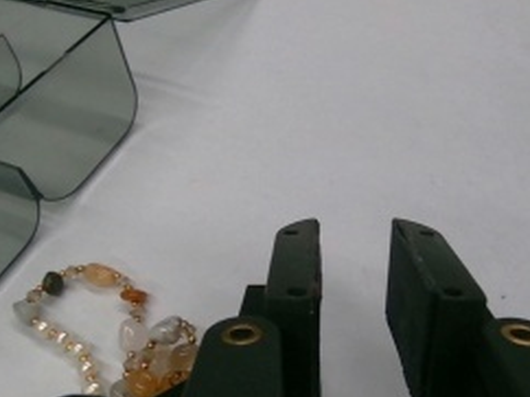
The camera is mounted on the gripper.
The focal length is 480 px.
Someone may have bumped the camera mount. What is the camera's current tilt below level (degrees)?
49
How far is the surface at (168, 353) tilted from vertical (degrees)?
69
